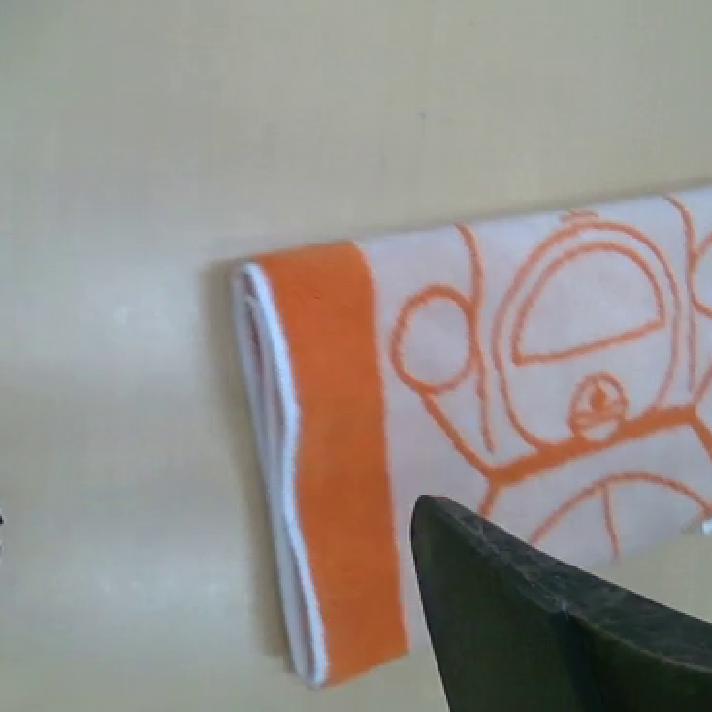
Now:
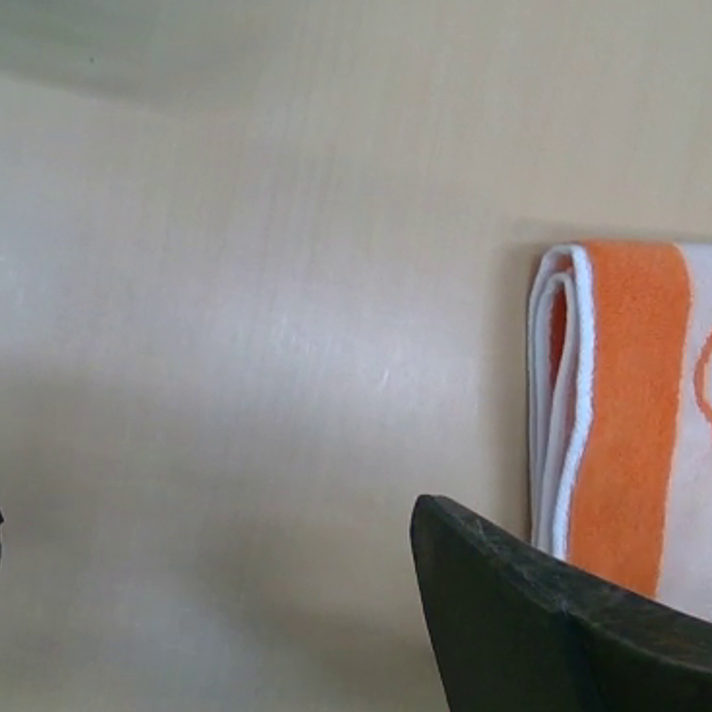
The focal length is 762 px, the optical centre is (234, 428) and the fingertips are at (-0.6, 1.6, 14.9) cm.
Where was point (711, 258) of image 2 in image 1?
[388, 247]
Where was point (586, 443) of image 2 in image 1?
[299, 435]
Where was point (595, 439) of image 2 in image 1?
[307, 430]
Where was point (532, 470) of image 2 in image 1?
[262, 462]
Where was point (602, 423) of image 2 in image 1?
[311, 415]
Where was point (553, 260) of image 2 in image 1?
[241, 281]
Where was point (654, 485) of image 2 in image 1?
[373, 457]
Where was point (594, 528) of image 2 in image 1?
[322, 503]
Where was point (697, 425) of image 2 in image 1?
[404, 397]
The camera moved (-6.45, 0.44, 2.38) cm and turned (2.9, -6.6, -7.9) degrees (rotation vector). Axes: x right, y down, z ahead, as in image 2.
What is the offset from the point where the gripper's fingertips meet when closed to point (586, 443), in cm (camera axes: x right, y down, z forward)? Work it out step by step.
Match in image 1: (299, 435)
Lens distortion: small
Corrected for the turn = (299, 435) rotated by (-2.9, 6.6, 7.9) degrees = (384, 489)
Shift in x = 384 - 586 = -202 px
Pixels from centre = 384 - 234 = 150 px
Depth = (focal length · move right - pixels from centre · move ahead) / shift = (762 · (-6.45) - 150 · 2.38) / (-202) = (-4914.9 - 357) / (-202) = -5271.9 / (-202) = 26.1 cm
Right of the camera = (x - centre x) · depth / focal length = (586 - 234) · 26.1 / 762 = 12.1 cm
Down from the camera = (y - centre y) · depth / focal length = (443 - 428) · 26.1 / 762 = 0.5 cm
Offset = (right, down, depth) - fingertips = (12.1, 0.5, 26.1) - (-0.6, 1.6, 14.9) = (12.7, -1.1, 11.2) cm
Would closing now pinch that exact spot? no
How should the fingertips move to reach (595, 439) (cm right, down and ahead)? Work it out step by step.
Match in image 1: (307, 430)
Lens distortion: small
Corrected for the turn = (307, 430) rotated by (-2.9, 6.6, 7.9) degrees = (393, 485)
Shift in x = 393 - 595 = -202 px
Pixels from centre = 393 - 234 = 159 px
Depth = (focal length · move right - pixels from centre · move ahead) / shift = (762 · (-6.45) - 159 · 2.38) / (-202) = (-4914.9 - 378.42) / (-202) = -5293.32 / (-202) = 26.2 cm
Right of the camera = (x - centre x) · depth / focal length = (595 - 234) · 26.2 / 762 = 12.4 cm
Down from the camera = (y - centre y) · depth / focal length = (439 - 428) · 26.2 / 762 = 0.4 cm
Offset = (right, down, depth) - fingertips = (12.4, 0.4, 26.2) - (-0.6, 1.6, 14.9) = (13.0, -1.2, 11.3) cm
Would closing now pinch that exact spot? no
